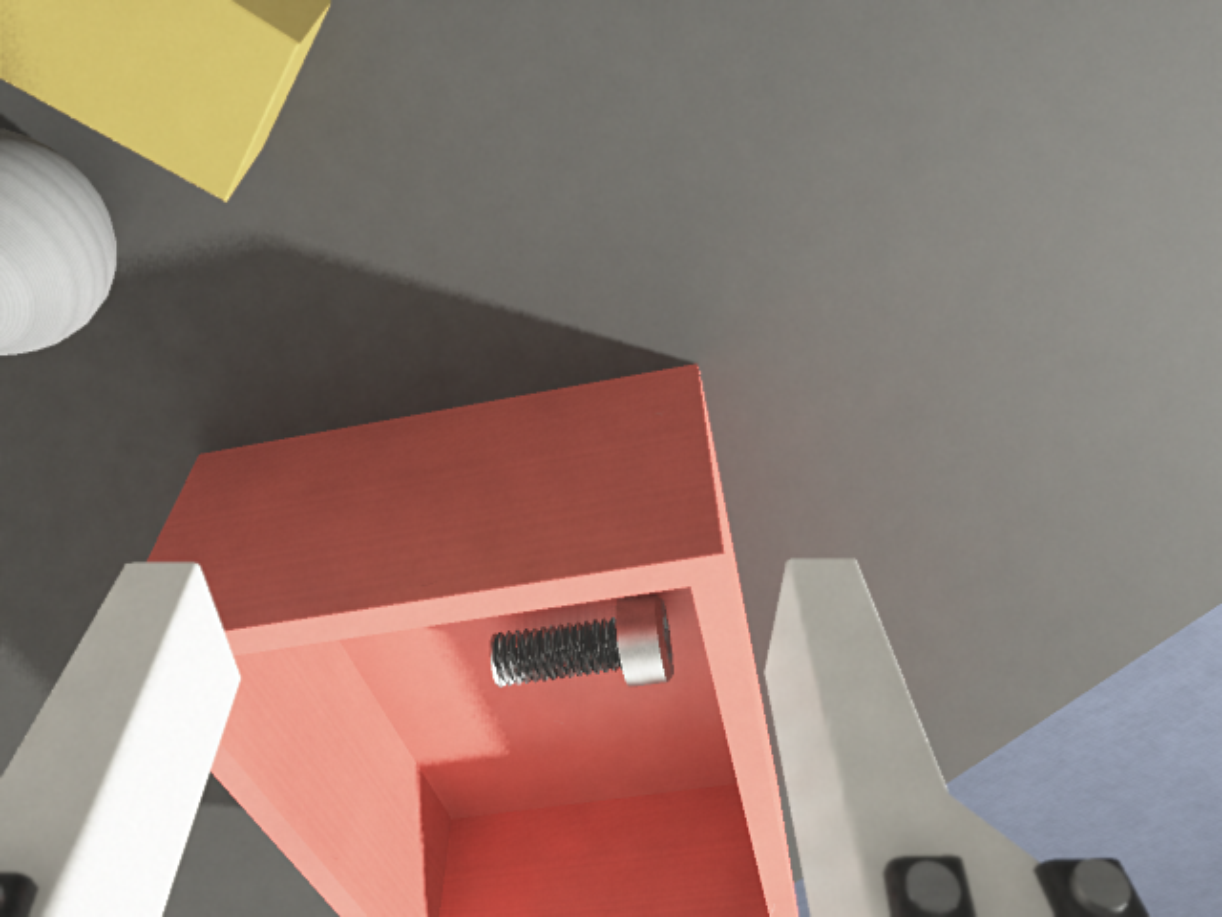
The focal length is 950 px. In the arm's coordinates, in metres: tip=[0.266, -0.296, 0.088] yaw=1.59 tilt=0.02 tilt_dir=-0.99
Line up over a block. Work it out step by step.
Block: pixel (165, 73)
Where the gripper would land: (539, 232)
Offset right in the picture ≈ -0.059 m
Offset up in the picture ≈ 0.041 m
Picture right, in the arm's axes = (cos(yaw), sin(yaw)) = (cos(1.59), sin(1.59)) = (-0.019, 1.000)
Picture up, in the arm's axes = (-sin(yaw), cos(yaw)) = (-1.000, -0.019)
Move = offset right · picture right + offset up · picture up = -0.059 · (-0.019, 1.000) + 0.041 · (-1.000, -0.019) = (-0.040, -0.060) m
Target = tip + move = (0.266, -0.296) + (-0.040, -0.060) = (0.226, -0.356) m
Length of the move = √((-0.040)² + (-0.060)²) = 0.072 m
Lined up before the move (within 0.02 m)? 0.072 ≥ 0.02, so no
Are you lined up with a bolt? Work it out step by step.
Bolt: pixel (590, 648)
Where the gripper would land: (539, 232)
Offset right in the picture ≈ 0.013 m
Offset up in the picture ≈ -0.118 m
Picture right, in the arm's axes = (cos(yaw), sin(yaw)) = (cos(1.59), sin(1.59)) = (-0.019, 1.000)
Picture up, in the arm's axes = (-sin(yaw), cos(yaw)) = (-1.000, -0.019)
Move = offset right · picture right + offset up · picture up = 0.013 · (-0.019, 1.000) + (-0.118) · (-1.000, -0.019) = (0.118, 0.015) m
Target = tip + move = (0.266, -0.296) + (0.118, 0.015) = (0.384, -0.281) m
Length of the move = √(0.118² + 0.015²) = 0.119 m
Lined up (within 0.02 m)? 0.119 ≥ 0.02, so no
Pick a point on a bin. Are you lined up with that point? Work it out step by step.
Bin: pixel (422, 711)
Where the gripper would land: (539, 232)
Offset right in the picture ≈ -0.042 m
Offset up in the picture ≈ -0.172 m
Picture right, in the arm's axes = (cos(yaw), sin(yaw)) = (cos(1.59), sin(1.59)) = (-0.019, 1.000)
Picture up, in the arm's axes = (-sin(yaw), cos(yaw)) = (-1.000, -0.019)
Move = offset right · picture right + offset up · picture up = -0.042 · (-0.019, 1.000) + (-0.172) · (-1.000, -0.019) = (0.173, -0.039) m
Target = tip + move = (0.266, -0.296) + (0.173, -0.039) = (0.439, -0.335) m
Length of the move = √(0.173² + (-0.039)²) = 0.177 m
Lined up (within 0.02 m)? 0.177 ≥ 0.02, so no
